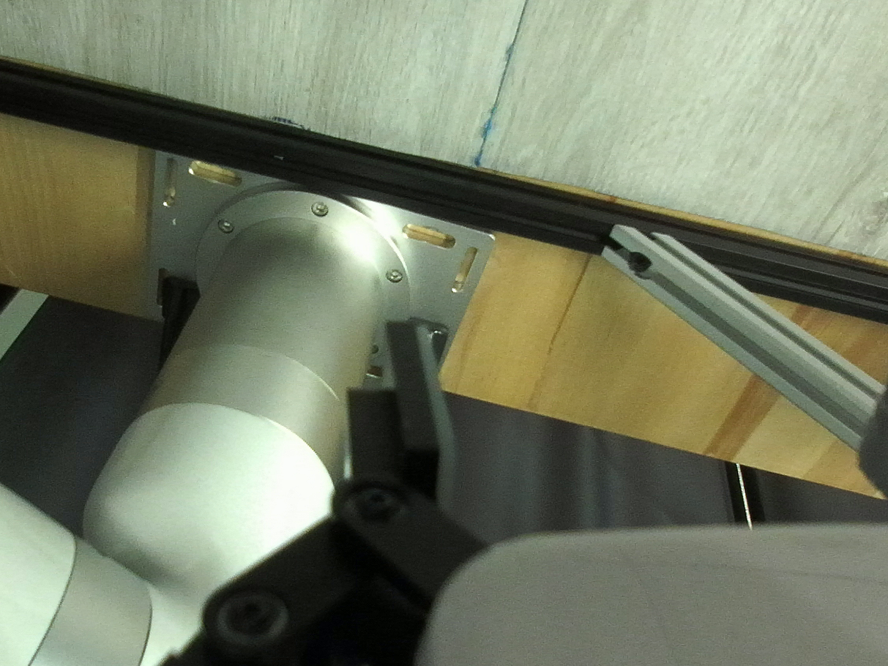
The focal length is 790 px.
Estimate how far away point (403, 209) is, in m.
0.419
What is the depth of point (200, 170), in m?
0.426
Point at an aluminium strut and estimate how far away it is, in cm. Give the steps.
Location: (743, 330)
Opposite edges: (726, 353), (764, 303)
Apparent size = √((764 - 726)² + (353 - 303)²) = 63 px
Physical size ≈ 2.8 cm
Depth = focal length · physical size / apparent size = 790 · 2.8 / 63 = 35.1 cm
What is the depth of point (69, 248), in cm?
48.7
